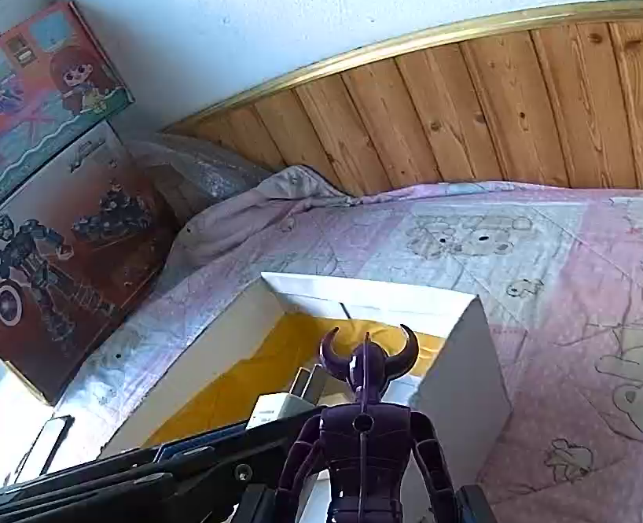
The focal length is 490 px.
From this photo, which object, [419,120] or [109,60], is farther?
[109,60]

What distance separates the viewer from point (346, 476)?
10.9 centimetres

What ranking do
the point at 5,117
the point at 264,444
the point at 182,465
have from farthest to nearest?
the point at 5,117 > the point at 264,444 > the point at 182,465

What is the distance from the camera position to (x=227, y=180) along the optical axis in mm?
843

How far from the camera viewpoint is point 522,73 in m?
0.52

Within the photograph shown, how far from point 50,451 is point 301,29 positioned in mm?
728

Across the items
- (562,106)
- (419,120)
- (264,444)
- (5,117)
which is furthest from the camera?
(5,117)

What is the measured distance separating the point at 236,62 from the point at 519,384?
65.1cm

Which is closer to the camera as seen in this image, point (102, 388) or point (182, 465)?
point (182, 465)

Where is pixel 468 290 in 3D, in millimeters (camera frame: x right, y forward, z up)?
(153, 488, -27)

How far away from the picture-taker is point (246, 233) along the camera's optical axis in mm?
824

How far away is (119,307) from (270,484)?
2.754ft

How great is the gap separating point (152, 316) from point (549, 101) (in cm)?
66.8

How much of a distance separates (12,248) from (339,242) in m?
0.56

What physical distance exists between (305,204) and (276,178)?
0.220 feet

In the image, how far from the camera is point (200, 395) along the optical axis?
0.40 m

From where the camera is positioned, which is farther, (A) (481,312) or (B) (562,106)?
(B) (562,106)

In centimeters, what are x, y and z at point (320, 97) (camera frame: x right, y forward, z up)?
(-0.5, 70.7, 25.0)

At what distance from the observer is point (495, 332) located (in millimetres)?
420

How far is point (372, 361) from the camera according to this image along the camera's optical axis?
128 millimetres

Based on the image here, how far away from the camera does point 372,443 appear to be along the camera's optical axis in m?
0.11

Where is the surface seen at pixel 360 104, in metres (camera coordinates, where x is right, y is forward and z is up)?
(0.052, 0.676, 0.230)

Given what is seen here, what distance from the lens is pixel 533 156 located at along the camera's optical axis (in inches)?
22.73
